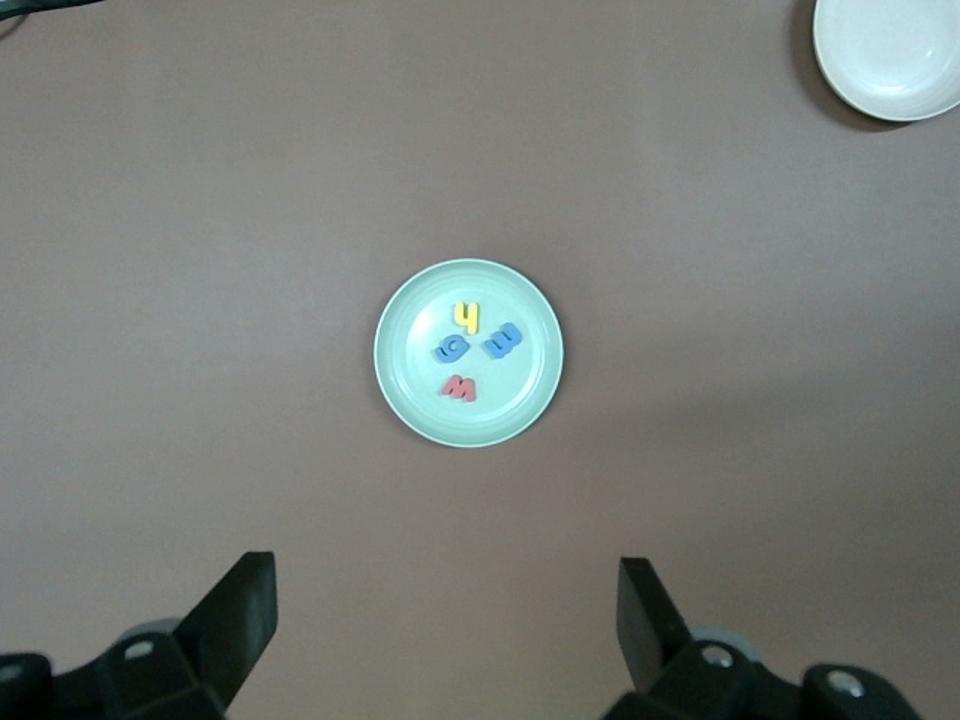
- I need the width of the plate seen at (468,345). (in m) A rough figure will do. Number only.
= 0.20
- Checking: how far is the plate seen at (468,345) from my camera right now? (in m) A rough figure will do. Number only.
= 0.63
